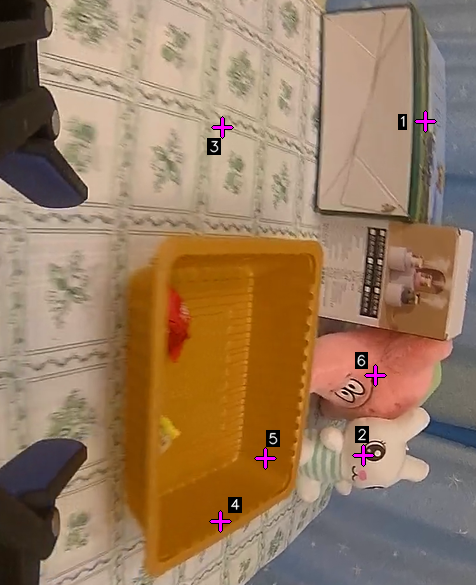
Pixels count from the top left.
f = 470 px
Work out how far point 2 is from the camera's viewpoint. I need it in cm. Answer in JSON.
{"answer_cm": 55.8}
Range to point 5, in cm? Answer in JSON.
{"answer_cm": 48.8}
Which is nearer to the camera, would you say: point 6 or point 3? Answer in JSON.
{"answer": "point 3"}
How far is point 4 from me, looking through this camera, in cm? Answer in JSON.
{"answer_cm": 40.6}
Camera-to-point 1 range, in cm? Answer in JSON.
{"answer_cm": 52.5}
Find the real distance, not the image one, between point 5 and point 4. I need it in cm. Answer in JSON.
{"answer_cm": 10.0}
